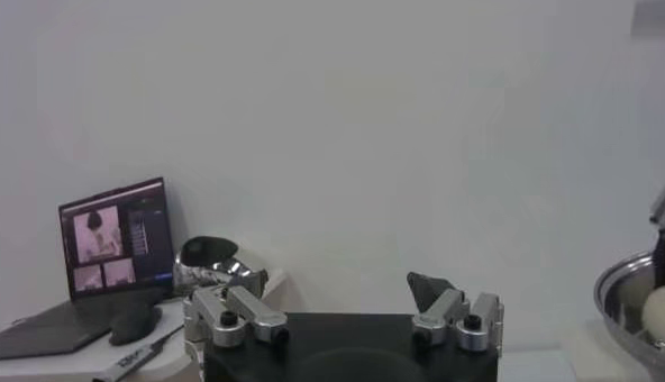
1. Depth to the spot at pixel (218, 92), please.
Around 79.8 cm
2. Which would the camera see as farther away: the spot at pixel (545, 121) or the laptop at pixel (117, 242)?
The laptop at pixel (117, 242)
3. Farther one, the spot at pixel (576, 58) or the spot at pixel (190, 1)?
The spot at pixel (190, 1)
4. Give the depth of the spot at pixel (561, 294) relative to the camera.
Around 62.2 cm
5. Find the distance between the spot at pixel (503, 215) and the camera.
Around 63.8 cm
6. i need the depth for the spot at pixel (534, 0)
Around 58.7 cm
